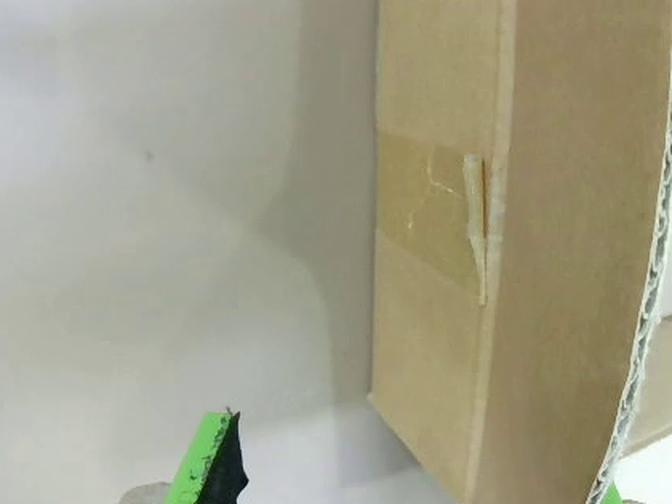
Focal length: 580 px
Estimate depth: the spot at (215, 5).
Roughly 22.5 centimetres from the viewpoint.

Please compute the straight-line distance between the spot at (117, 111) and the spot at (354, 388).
About 18.5 centimetres.

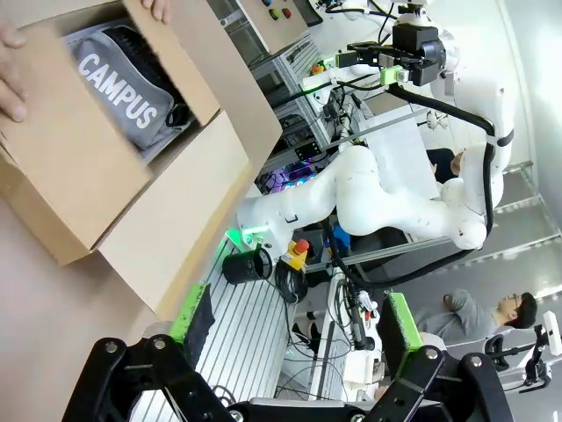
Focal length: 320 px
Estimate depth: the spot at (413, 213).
Roughly 70.3 centimetres from the viewpoint.

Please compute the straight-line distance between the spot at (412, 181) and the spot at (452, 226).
About 126.1 centimetres.

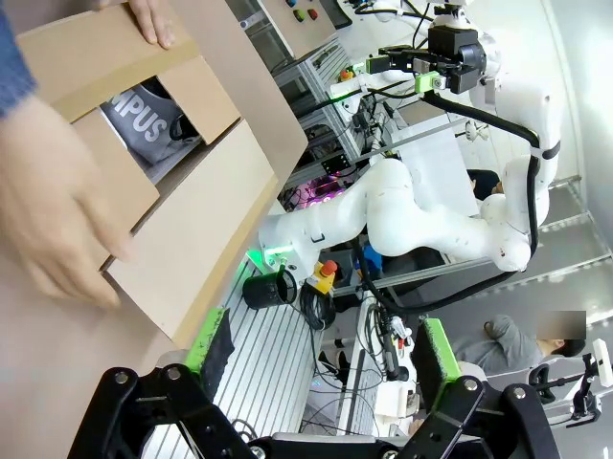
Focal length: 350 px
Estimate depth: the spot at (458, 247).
Roughly 70.8 centimetres from the viewpoint.

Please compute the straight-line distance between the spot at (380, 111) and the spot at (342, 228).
About 184.1 centimetres.

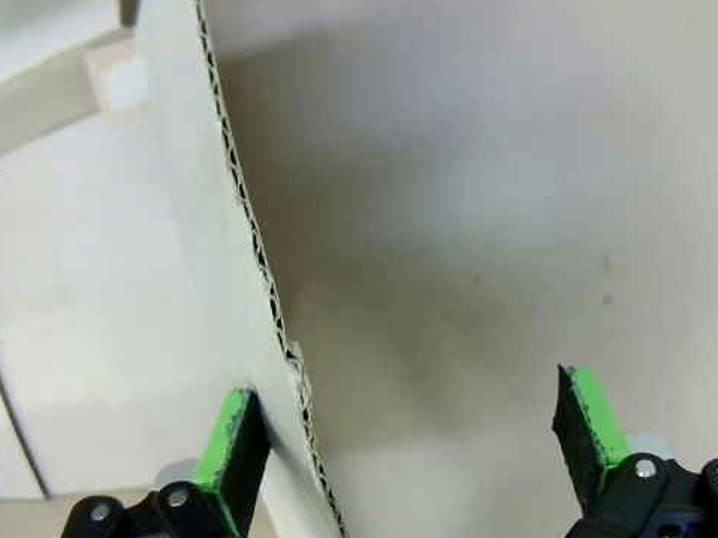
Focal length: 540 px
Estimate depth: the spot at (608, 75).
Roughly 28.5 centimetres from the viewpoint.

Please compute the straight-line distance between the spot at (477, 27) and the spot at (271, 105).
About 12.6 centimetres.

